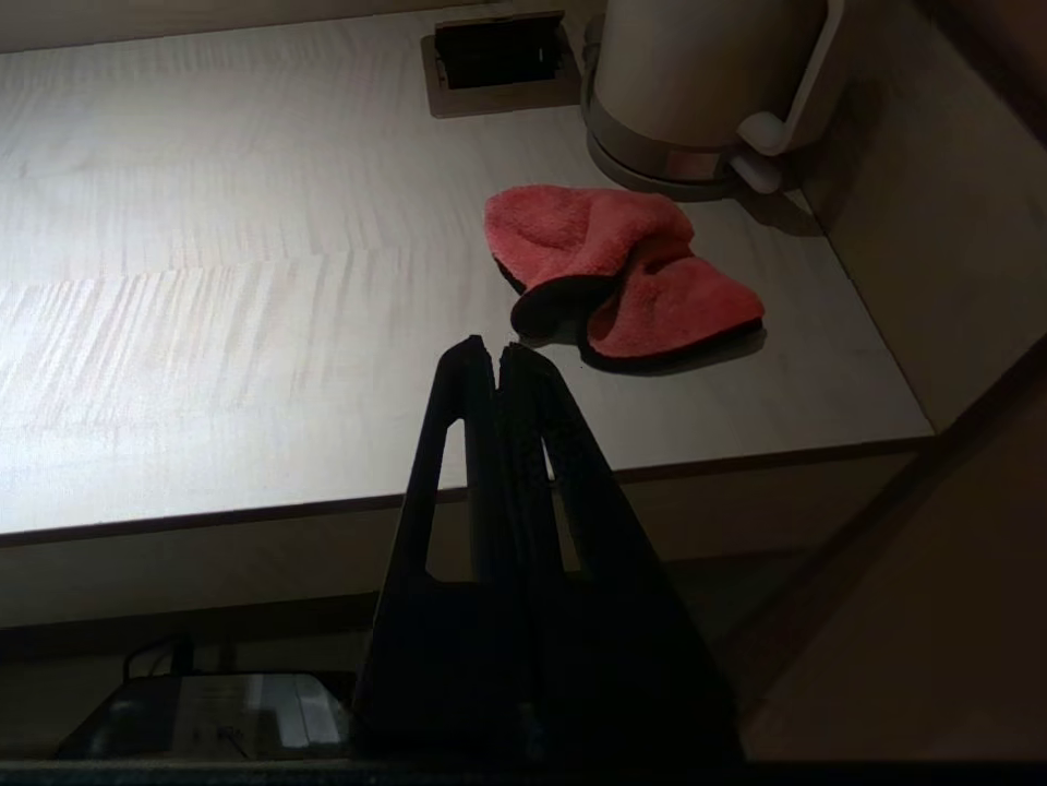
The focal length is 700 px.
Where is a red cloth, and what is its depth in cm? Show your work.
Location: (590, 243)
Edges: (503, 272), (748, 287)
Size in the image = sqrt((748 - 503)**2 + (287 - 272)**2) = 245 px
Actual size ~ 15.8 cm
Distance from the camera = focal length * actual size / size in the image = 700 * 15.8 / 245 = 45.1 cm
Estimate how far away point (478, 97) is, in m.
0.61
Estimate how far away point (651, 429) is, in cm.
42.1
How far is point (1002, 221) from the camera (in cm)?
34.4
